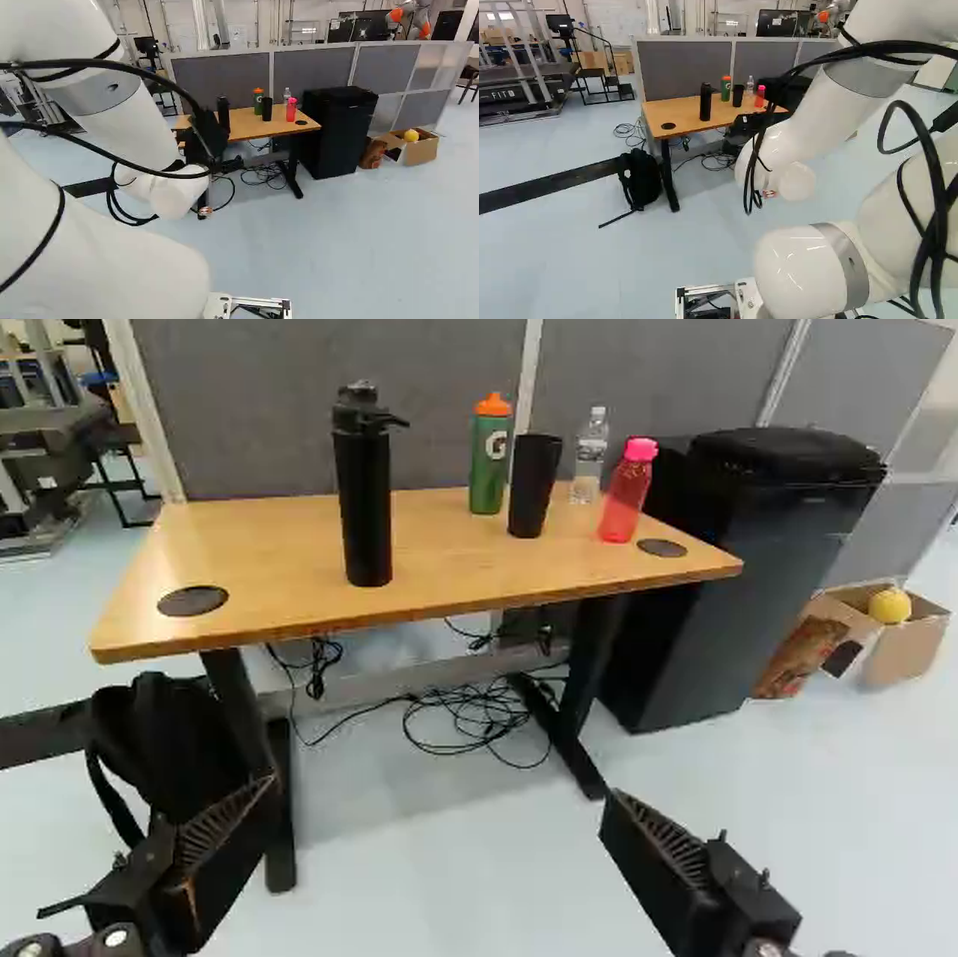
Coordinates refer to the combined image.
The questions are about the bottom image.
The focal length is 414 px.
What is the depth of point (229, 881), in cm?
14.2
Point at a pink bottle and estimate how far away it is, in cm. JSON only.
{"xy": [628, 492], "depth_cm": 76.2}
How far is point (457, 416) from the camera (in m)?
1.025
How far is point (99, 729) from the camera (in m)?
0.842
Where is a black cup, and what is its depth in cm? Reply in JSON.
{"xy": [534, 489], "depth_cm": 76.2}
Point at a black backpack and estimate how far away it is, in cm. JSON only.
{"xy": [166, 743], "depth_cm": 88.2}
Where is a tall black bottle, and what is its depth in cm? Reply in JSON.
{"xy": [367, 509], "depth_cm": 56.9}
